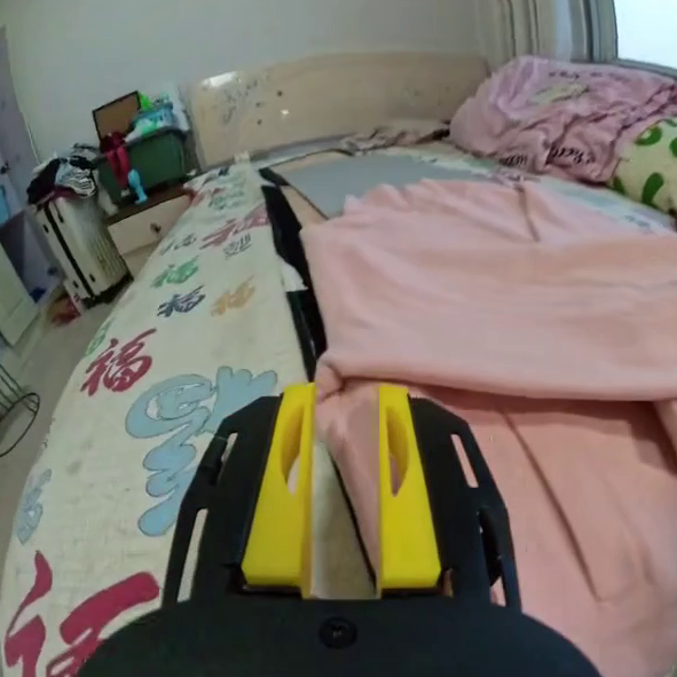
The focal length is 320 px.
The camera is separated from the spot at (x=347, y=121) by 2520 mm.
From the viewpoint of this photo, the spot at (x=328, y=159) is 1816 mm away.
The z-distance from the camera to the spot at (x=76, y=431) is 357 mm.
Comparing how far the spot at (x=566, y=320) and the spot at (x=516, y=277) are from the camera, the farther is the spot at (x=516, y=277).
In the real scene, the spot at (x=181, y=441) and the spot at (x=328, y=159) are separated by 1917 mm, point to point.
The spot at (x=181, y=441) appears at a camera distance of 323 mm.
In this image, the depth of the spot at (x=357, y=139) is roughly 2101 mm.
